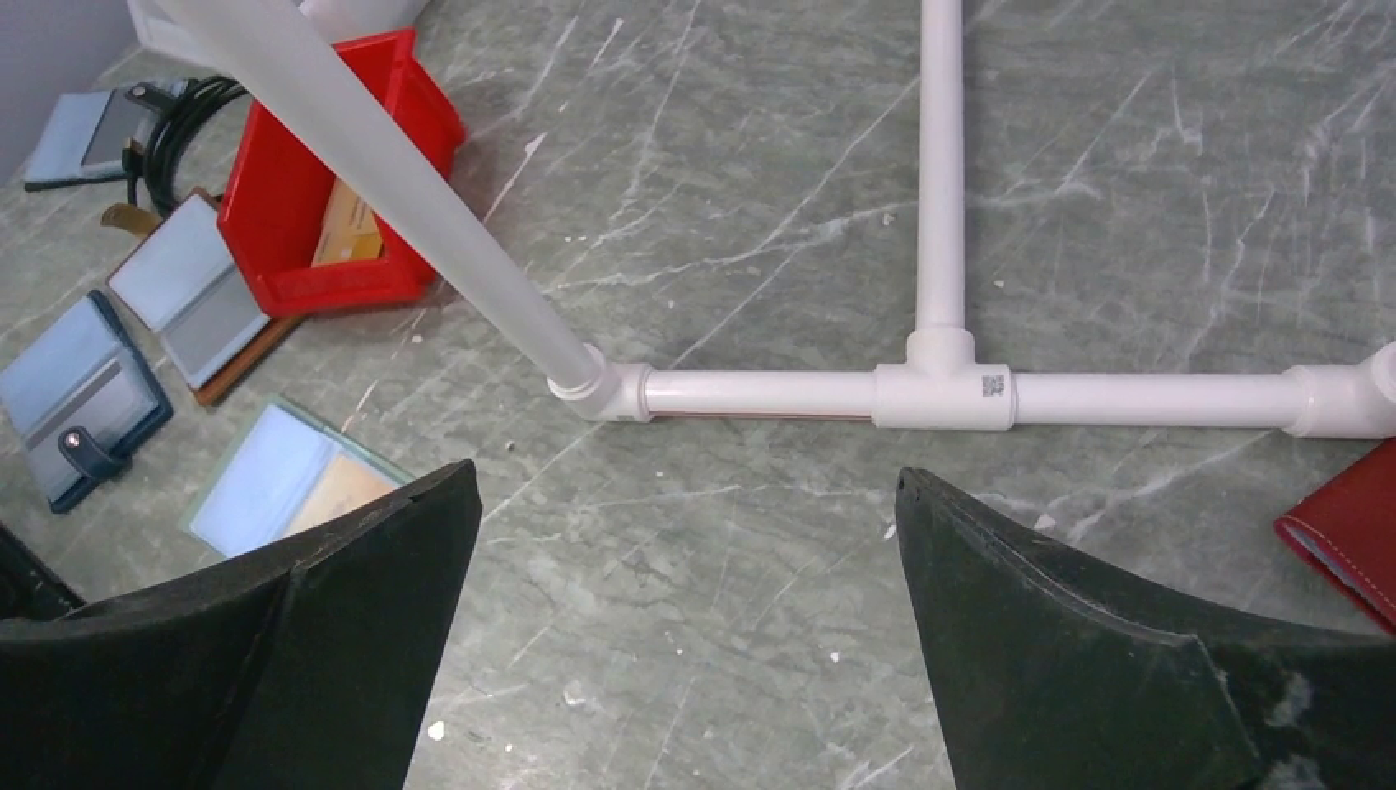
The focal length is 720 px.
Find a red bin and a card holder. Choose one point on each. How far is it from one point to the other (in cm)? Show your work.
Red bin: pixel (279, 181), depth ~ 48.9 cm
Card holder: pixel (84, 402), depth ~ 51.9 cm
Offset across the image ~ 22.2 cm
Depth offset = 51.9 - 48.9 = 3.0 cm
Straight-line distance = sqrt(offset across the image**2 + depth offset**2) = sqrt(22.2**2 + 3.0**2) = 22.4 cm
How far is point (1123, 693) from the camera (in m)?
0.067
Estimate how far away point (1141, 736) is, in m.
0.064
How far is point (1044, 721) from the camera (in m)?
0.083
